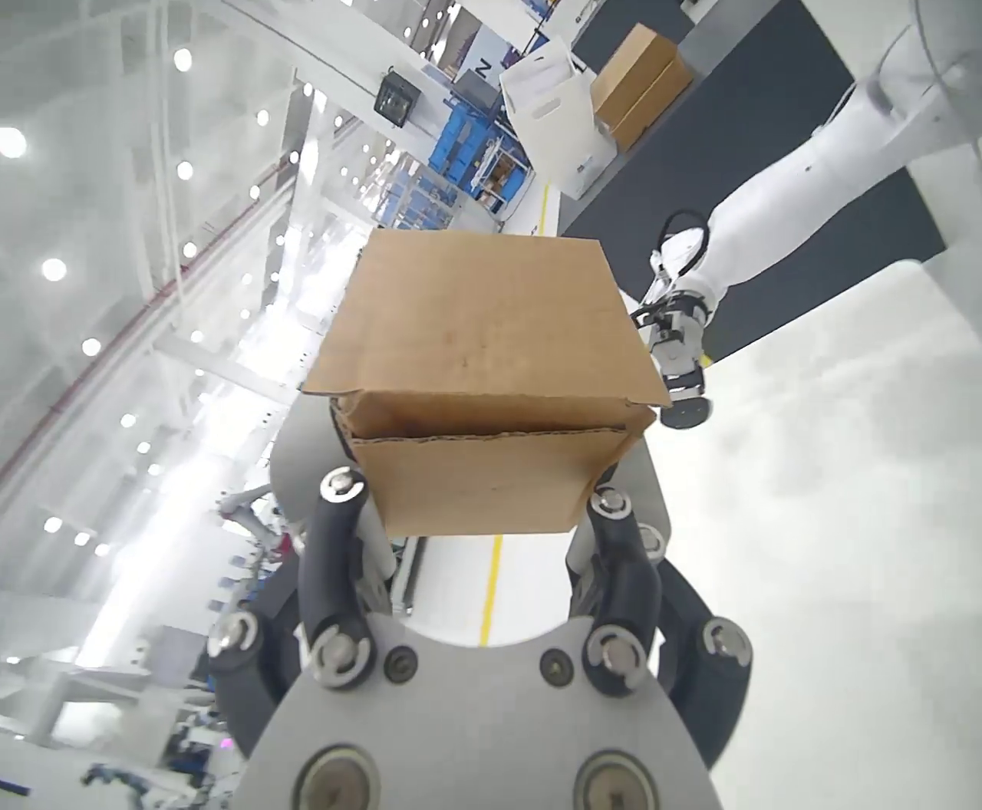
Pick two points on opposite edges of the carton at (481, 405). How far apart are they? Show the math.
True size ≈ 10.6 cm
Edge pixels: (479, 533), (486, 234)
Size in pixels = √((486 − 479)² + (533 − 234)²) = 299 px
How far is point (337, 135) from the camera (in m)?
6.93
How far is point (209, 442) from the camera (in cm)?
697.2
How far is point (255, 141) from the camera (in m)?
6.64
